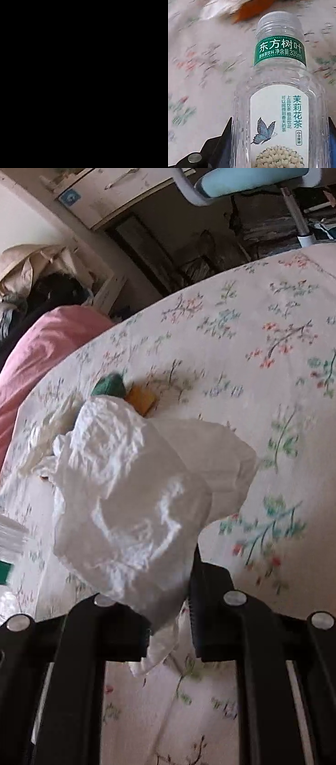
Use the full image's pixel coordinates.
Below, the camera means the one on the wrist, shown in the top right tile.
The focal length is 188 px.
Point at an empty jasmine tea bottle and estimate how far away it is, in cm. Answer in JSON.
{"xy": [281, 135], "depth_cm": 9.1}
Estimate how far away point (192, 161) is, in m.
0.07
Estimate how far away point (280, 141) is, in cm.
9.0
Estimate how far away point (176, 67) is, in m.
0.19
